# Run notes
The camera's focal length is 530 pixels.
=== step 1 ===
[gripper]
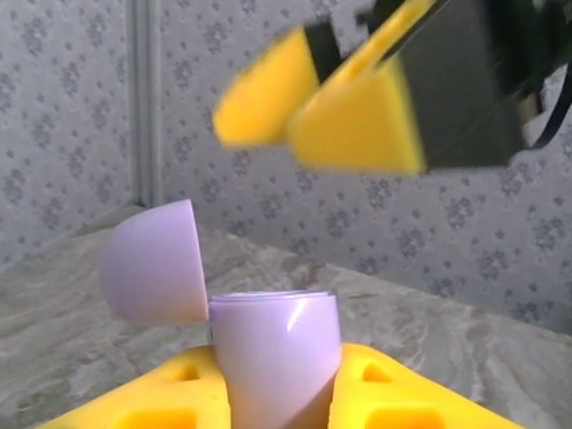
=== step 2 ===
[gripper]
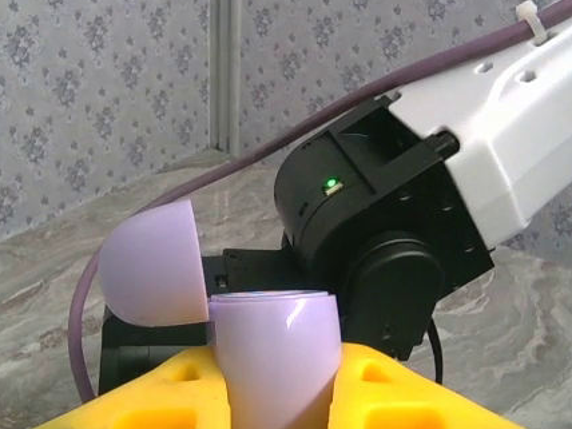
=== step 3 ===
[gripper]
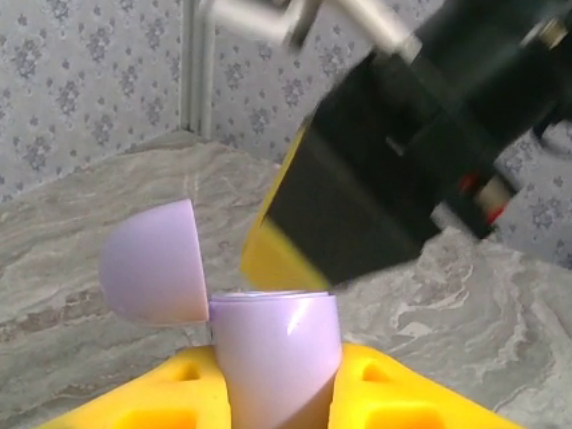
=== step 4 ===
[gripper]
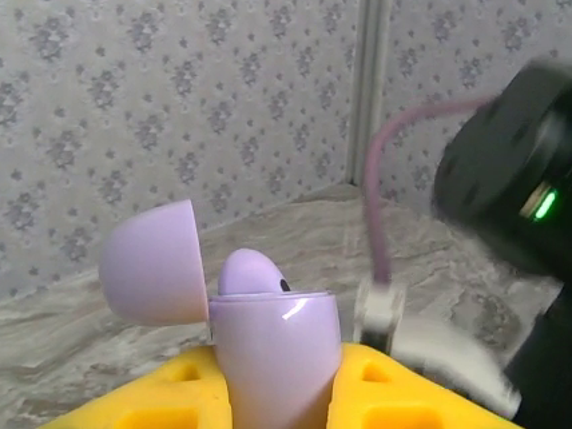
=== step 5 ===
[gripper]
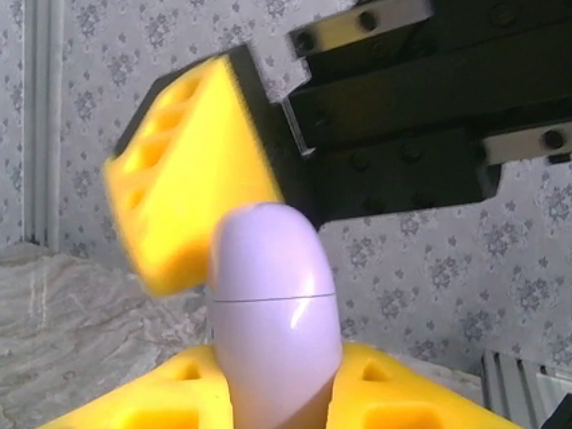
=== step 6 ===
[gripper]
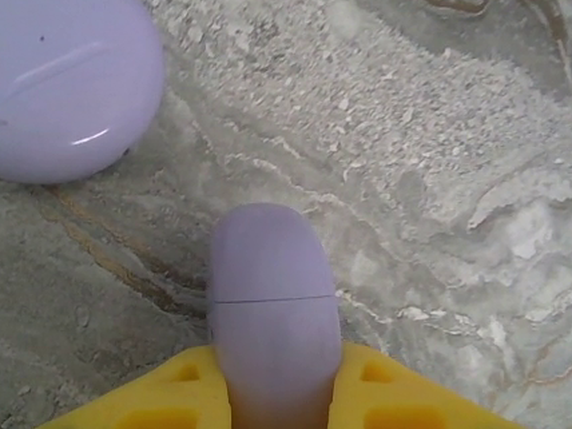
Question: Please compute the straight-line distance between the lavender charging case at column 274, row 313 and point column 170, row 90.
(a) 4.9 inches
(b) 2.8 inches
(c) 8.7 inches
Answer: b

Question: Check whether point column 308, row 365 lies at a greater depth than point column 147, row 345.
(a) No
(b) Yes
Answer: a

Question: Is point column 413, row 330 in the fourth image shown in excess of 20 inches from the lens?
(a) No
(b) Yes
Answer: a

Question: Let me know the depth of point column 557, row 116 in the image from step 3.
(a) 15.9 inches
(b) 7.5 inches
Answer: b

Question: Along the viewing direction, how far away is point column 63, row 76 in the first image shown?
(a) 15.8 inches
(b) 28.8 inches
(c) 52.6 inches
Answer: b

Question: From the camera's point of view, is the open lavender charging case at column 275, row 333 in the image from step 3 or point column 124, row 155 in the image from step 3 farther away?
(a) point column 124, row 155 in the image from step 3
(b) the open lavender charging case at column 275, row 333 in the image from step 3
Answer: a

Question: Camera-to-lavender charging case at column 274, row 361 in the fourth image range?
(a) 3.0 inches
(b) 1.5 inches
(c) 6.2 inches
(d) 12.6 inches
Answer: a

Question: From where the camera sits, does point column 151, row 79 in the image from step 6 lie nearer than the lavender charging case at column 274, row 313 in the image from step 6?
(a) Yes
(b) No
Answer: b

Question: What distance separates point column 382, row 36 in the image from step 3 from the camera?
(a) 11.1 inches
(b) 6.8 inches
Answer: b

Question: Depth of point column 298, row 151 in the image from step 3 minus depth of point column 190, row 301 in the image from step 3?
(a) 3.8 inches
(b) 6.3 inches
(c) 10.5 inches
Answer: a

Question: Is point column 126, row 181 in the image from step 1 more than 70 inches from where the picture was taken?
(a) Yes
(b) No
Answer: b

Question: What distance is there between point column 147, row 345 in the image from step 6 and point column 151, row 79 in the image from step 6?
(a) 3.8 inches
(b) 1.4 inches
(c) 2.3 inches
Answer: c

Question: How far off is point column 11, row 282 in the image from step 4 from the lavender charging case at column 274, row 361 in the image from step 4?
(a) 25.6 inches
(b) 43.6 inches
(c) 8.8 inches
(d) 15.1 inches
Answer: a

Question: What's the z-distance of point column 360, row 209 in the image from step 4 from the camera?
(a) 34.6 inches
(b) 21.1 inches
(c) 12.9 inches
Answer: a

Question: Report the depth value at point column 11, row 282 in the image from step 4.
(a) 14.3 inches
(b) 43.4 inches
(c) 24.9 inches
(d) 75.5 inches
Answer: c

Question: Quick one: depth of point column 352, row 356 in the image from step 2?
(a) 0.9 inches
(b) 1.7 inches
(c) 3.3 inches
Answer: c

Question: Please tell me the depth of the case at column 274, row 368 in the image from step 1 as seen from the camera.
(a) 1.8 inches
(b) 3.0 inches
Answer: b

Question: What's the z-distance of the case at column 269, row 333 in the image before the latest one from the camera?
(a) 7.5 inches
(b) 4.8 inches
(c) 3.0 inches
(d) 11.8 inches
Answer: c

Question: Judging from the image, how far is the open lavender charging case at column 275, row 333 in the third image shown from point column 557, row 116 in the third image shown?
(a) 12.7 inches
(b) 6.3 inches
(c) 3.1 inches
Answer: b

